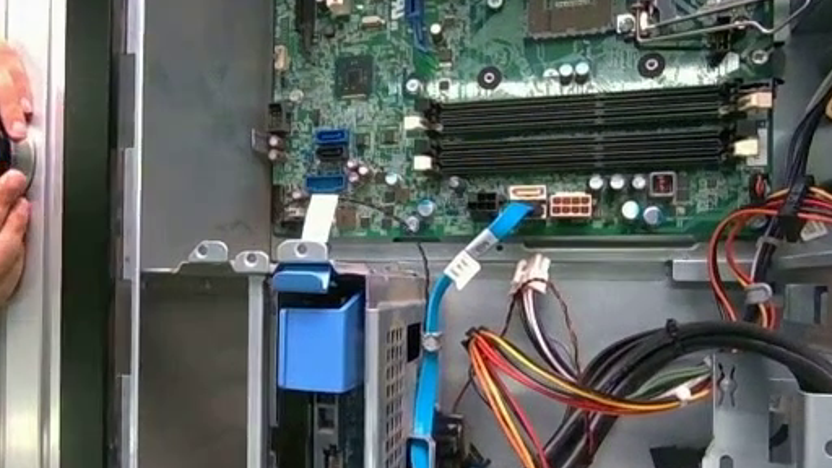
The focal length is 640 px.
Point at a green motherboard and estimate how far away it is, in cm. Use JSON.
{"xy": [488, 82], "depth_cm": 32.4}
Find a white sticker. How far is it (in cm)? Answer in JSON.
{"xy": [322, 210], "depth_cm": 29.2}
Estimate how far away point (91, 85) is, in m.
0.21
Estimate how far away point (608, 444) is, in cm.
31.8
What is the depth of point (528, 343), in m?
0.32
